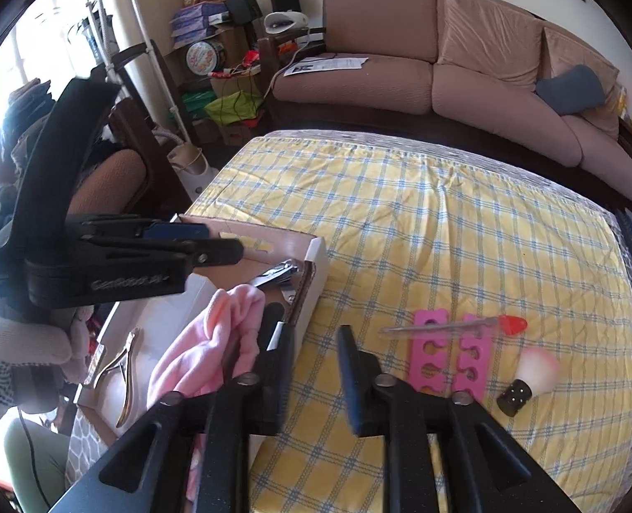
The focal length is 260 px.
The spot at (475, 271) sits 0.239m from the camera.
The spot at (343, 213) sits 0.303m from the camera.
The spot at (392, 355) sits 0.200m from the camera.
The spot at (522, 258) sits 0.236m from the camera.
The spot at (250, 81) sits 0.936m from the camera.
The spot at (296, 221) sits 0.307m from the camera.
